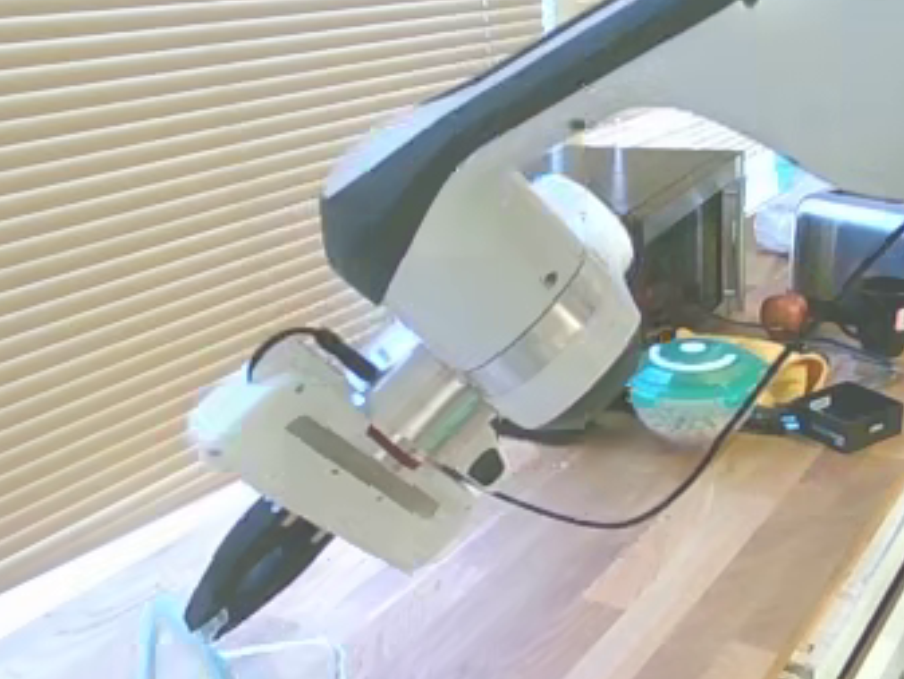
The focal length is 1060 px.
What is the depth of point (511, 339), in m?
0.53
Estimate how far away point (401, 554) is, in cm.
70.8
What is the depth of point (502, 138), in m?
0.47
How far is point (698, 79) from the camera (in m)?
0.43
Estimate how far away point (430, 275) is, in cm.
51.4
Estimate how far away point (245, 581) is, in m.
0.65
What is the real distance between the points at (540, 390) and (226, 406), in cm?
18.0
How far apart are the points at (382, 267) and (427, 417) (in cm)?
12.8
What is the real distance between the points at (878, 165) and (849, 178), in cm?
1.3
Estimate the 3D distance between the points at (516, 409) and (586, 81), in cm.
17.9
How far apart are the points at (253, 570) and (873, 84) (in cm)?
45.0
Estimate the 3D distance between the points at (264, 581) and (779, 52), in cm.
43.7
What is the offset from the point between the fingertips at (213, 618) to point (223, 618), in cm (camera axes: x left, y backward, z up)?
-1.0, 1.0, 0.1
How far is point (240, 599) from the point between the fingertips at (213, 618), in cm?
2.7
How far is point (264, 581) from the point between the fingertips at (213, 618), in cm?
4.3
